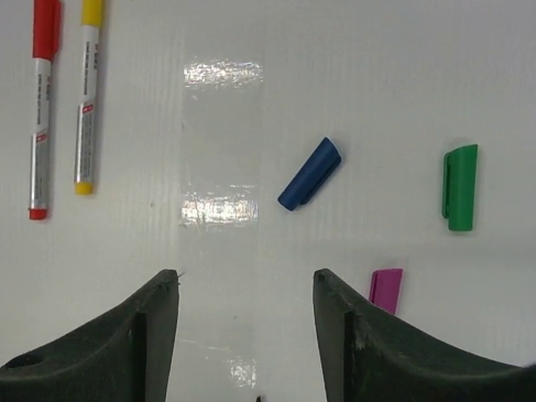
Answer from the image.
Question: Within 30 millimetres, is the end effector aimed at the blue cap located at column 325, row 158? Yes or no?
Answer: no

Question: With a tolerance of 50 millimetres, is the gripper pointed at the purple cap located at column 386, row 281? Yes or no?
Answer: no

Question: left shift needed to align gripper with the red-cap pen located at column 46, row 6? Yes or no?
Answer: yes

